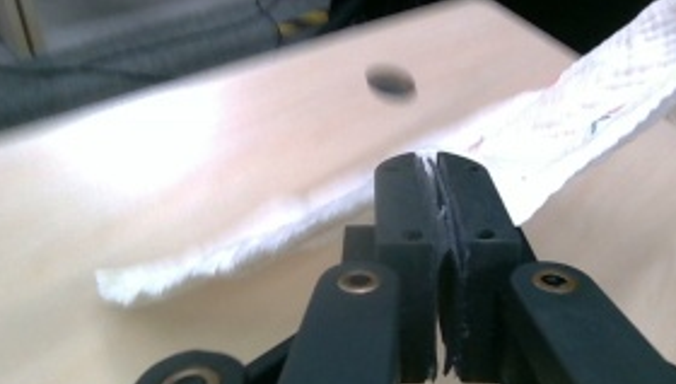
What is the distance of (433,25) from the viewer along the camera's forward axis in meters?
0.564

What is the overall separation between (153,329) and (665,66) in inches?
11.13

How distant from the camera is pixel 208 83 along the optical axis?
1.445 feet

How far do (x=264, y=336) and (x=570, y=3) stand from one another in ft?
3.038

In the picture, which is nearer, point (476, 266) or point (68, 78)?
point (476, 266)

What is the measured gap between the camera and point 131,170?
1.206 feet

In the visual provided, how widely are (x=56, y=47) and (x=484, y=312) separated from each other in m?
1.633

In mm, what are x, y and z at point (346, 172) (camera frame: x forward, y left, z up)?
(399, -7, 15)

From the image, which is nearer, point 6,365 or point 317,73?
point 6,365

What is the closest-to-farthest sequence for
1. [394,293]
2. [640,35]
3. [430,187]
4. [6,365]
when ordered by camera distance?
[394,293] → [430,187] → [640,35] → [6,365]

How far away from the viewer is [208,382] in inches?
2.38

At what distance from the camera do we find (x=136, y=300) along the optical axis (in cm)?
30.8

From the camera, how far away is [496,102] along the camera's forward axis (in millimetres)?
490

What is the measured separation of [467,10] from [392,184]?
56.2cm

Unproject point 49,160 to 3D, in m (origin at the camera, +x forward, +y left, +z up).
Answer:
(0.363, 0.192, 0.021)

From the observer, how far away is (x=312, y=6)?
5.869ft

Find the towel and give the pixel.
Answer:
[590,112]

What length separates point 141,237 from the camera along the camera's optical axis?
0.335m
